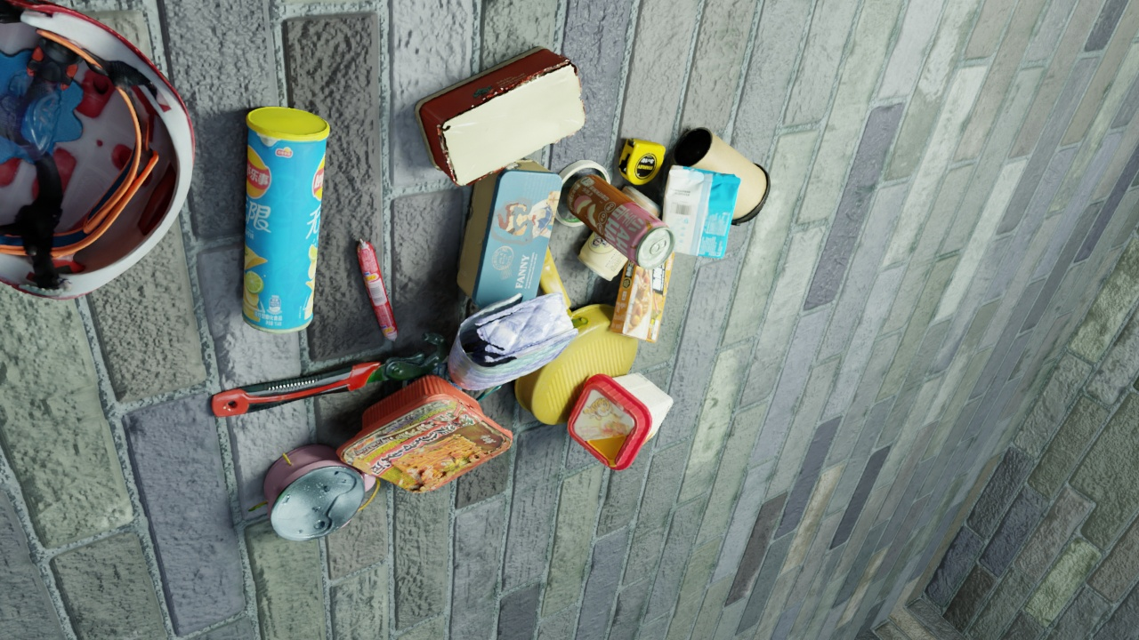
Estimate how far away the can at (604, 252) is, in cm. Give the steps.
Opposite edges: (646, 196), (592, 271)
Actual size across the view ≈ 12.0 cm
Size in pixels = √((646 - 592)² + (271 - 196)²) = 92 px
Focal length ≈ 820 px
Distance from the camera = focal length × actual size / size in pixels = 820 × 12.0 / 92 = 107.0 cm
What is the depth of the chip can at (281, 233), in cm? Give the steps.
Opposite edges: (288, 107), (284, 333)
Actual size across the view ≈ 21.7 cm
Size in pixels = √((288 - 284)² + (333 - 107)²) = 226 px
Distance from the camera = focal length × actual size / size in pixels = 820 × 21.7 / 226 = 78.7 cm
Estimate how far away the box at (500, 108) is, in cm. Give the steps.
Opposite edges: (428, 150), (579, 79)
Actual size across the view ≈ 17.6 cm
Size in pixels = √((579 - 428)² + (150 - 79)²) = 167 px
Distance from the camera = focal length × actual size / size in pixels = 820 × 17.6 / 167 = 86.4 cm
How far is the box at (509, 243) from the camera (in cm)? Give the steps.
Opposite edges: (522, 159), (496, 301)
Actual size across the view ≈ 16.8 cm
Size in pixels = √((522 - 496)² + (301 - 159)²) = 144 px
Distance from the camera = focal length × actual size / size in pixels = 820 × 16.8 / 144 = 95.7 cm
